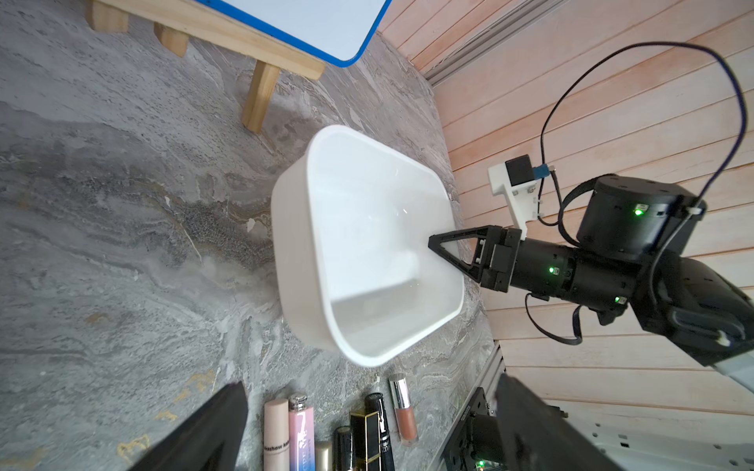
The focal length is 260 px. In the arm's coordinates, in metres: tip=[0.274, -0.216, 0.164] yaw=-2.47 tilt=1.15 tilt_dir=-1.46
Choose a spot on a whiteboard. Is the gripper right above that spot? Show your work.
Whiteboard: at (328, 28)
Going straight down, the gripper lands at: (206, 378)
Gap right in the picture ≈ -0.008 m (measured in the arm's xy plane; from this camera angle, the point appears right of the landing spot)
Gap up in the picture ≈ 0.231 m
Picture right, in the arm's axes = (cos(yaw), sin(yaw)) = (cos(-2.47), sin(-2.47)) = (-0.783, -0.622)
Picture up, in the arm's axes = (-sin(yaw), cos(yaw)) = (0.622, -0.783)
Move = gap right × picture right + gap up × picture up = -0.008 × (-0.783, -0.622) + 0.231 × (0.622, -0.783) = (0.150, -0.176) m
Target = tip + move = (0.274, -0.216) + (0.150, -0.176) = (0.424, -0.392) m
Distance to move = √(0.150² + (-0.176)²) = 0.231 m
Lined up (within 0.02 m)? 0.231 ≥ 0.02, so no
